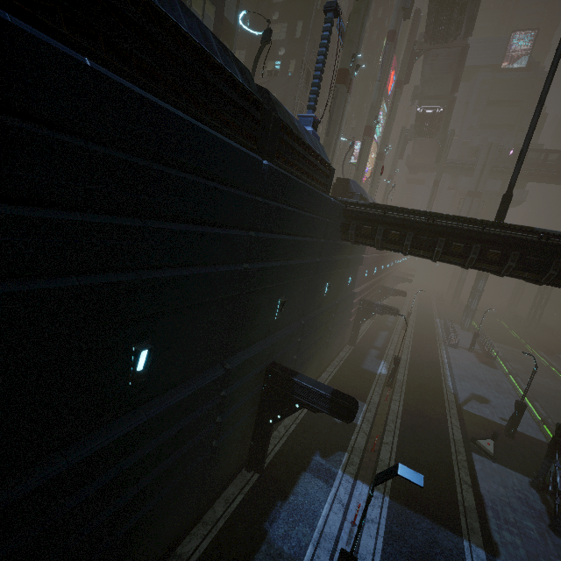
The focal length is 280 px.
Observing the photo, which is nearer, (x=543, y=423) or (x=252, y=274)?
(x=252, y=274)

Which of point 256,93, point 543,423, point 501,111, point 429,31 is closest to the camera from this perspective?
point 256,93

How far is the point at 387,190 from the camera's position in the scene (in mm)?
50125

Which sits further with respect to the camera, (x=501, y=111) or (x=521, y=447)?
(x=501, y=111)

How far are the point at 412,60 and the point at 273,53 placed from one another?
22.4 meters

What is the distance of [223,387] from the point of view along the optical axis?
870 cm

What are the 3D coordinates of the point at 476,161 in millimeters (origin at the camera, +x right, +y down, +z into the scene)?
(33896, -20550, 48531)

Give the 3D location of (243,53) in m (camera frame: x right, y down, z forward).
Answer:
(-3.37, -20.51, 25.39)

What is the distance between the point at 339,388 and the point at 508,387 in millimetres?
18144

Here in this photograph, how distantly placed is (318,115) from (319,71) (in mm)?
24958

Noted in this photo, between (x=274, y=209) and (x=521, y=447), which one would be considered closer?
(x=274, y=209)

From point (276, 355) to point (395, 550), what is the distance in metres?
8.00

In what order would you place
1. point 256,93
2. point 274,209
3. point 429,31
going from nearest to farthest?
point 256,93
point 274,209
point 429,31

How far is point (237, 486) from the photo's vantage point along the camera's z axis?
11.2m

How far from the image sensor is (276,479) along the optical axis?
1182 centimetres

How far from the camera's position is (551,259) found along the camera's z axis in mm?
11023

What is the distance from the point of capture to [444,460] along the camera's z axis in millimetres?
14945

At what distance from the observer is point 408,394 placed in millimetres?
20953

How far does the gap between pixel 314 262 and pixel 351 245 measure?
21.2ft

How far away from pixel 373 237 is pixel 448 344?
1066 inches

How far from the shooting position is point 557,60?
41.4 feet

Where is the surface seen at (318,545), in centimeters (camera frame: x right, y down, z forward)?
(132, 917, 970)

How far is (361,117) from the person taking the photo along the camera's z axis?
42.8 meters
